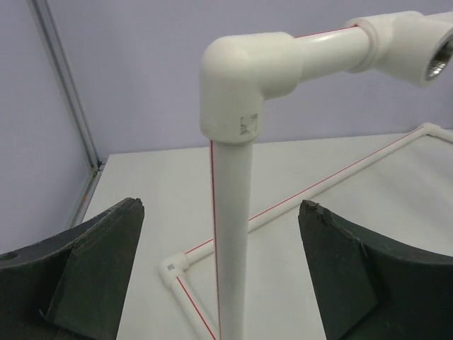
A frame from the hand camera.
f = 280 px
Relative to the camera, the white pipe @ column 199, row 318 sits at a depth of 0.395 metres.
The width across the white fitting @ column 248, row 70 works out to 0.048 metres.
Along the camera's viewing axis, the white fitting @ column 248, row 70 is 0.125 metres out.
